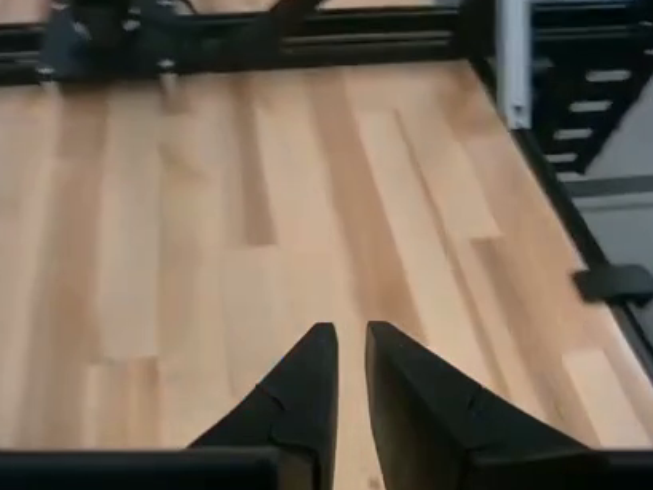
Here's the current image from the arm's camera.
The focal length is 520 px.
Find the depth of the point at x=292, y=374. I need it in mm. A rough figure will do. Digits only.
79

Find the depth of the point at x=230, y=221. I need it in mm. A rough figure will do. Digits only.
401

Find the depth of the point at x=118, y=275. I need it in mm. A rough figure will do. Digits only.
363

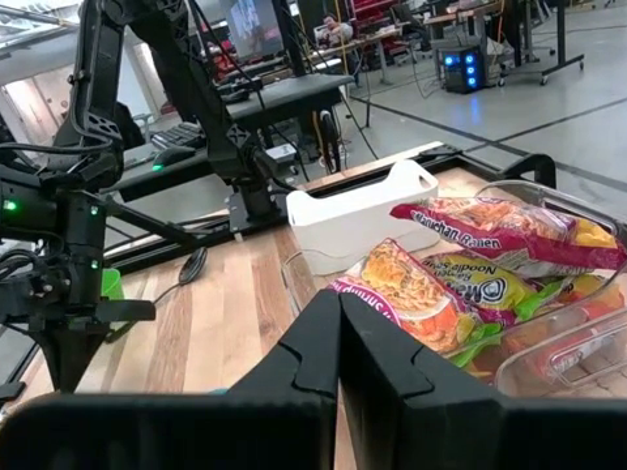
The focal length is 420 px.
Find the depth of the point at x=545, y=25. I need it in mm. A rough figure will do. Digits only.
5514

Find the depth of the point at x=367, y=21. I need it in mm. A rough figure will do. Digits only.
5607

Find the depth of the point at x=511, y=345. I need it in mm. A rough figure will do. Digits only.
308

